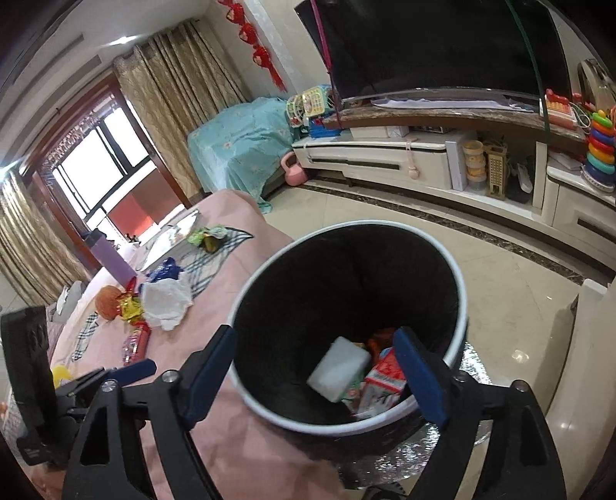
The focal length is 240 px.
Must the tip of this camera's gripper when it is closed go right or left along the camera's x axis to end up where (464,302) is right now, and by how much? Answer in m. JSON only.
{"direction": "right", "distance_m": 0.097}

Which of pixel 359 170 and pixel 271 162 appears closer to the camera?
pixel 359 170

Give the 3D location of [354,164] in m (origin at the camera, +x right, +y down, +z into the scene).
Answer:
(0.224, -0.546, 1.197)

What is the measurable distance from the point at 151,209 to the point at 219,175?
2.384m

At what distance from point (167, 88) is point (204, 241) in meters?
2.446

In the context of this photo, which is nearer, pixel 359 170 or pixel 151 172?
pixel 359 170

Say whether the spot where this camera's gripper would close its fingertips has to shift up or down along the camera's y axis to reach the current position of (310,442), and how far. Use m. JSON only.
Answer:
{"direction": "down", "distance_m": 0.083}

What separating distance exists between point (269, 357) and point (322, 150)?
1.372 m

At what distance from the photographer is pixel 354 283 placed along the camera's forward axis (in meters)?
0.285

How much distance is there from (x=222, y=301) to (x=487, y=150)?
957 millimetres

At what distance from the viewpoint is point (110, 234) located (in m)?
2.772

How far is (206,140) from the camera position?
171.1cm

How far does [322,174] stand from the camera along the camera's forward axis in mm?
1624

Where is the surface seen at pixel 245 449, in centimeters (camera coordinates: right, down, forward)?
(-5.5, 15.0, 14.3)

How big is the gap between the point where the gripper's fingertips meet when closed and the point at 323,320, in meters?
0.163

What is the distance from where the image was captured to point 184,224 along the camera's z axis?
54.5cm

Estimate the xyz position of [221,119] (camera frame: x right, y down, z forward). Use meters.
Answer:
(-0.837, -1.331, 1.765)

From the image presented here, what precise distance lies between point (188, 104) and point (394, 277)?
262.6cm

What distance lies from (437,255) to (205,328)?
26.8 cm

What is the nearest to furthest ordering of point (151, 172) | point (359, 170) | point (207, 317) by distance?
point (207, 317)
point (359, 170)
point (151, 172)

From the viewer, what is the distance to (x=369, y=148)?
1.028 metres

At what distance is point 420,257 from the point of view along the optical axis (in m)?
0.202

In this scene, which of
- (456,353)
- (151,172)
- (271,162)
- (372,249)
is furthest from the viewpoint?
(151,172)

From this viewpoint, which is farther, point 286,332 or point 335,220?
point 335,220

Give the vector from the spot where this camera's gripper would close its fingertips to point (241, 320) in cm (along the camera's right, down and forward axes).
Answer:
(-6.9, 1.7, 8.5)

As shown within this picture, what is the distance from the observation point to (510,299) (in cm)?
54.6

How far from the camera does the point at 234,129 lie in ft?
5.264
